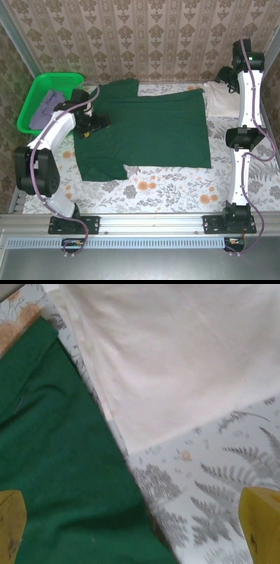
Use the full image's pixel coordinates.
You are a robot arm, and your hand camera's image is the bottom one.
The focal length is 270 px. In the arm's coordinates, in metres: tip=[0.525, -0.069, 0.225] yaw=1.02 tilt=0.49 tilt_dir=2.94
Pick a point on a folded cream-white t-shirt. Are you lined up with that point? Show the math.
Folded cream-white t-shirt: pixel (195, 321)
Where the gripper would land: (162, 435)
Error right in the picture ~ 0.034 m
Error up in the picture ~ 0.110 m
Picture right, in the arm's axes = (cos(yaw), sin(yaw)) = (cos(1.02), sin(1.02)) = (0.523, 0.852)
Picture up, in the arm's axes = (-sin(yaw), cos(yaw)) = (-0.852, 0.523)
Move = error right * picture right + error up * picture up = 0.034 * (0.523, 0.852) + 0.110 * (-0.852, 0.523) = (-0.076, 0.086) m
Target = tip + move = (0.525, -0.069) + (-0.076, 0.086) = (0.449, 0.017) m
Length of the move = sqrt((-0.076)**2 + 0.086**2) = 0.115 m
Lined up (within 0.02 m)? 0.115 >= 0.02, so no
